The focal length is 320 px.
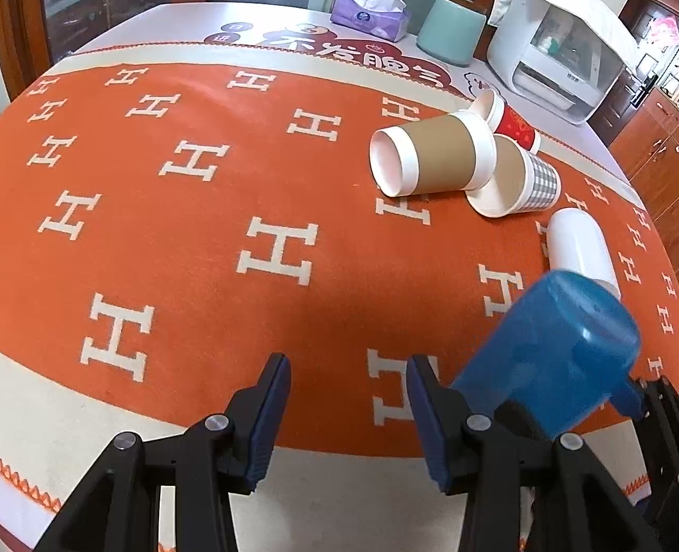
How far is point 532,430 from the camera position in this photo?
0.325 ft

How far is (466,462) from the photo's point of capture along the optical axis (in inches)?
2.65

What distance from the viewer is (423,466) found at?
15.9 centimetres

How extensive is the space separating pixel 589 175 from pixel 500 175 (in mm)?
350

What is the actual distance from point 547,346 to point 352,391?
10.8 centimetres

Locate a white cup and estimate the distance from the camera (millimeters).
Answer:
(581, 249), 215 millimeters

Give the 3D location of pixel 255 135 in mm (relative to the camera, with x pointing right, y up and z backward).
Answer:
(-76, 126, -264)

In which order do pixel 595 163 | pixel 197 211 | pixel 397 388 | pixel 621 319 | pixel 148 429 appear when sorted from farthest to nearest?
1. pixel 595 163
2. pixel 197 211
3. pixel 397 388
4. pixel 148 429
5. pixel 621 319

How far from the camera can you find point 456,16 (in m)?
0.415

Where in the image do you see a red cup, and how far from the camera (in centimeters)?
(513, 125), 28.9 centimeters

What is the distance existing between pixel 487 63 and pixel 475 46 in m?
0.158

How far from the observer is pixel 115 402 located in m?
0.139

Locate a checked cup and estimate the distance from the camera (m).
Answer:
[521, 180], 0.224 m

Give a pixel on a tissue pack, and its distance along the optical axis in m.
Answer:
(369,15), 0.455 m

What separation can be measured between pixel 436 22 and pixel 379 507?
2.257 feet

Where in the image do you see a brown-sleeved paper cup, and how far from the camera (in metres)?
(432,162), 0.221 metres

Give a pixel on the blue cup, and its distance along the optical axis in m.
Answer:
[552, 354], 0.102 m

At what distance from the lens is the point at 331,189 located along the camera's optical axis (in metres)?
0.248

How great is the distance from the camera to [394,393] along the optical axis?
17.9 cm

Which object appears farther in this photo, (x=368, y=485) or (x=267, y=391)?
(x=368, y=485)

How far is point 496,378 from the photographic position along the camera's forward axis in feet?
0.424

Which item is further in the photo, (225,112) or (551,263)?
(225,112)

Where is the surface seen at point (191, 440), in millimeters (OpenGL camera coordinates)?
(-38, -42, -69)
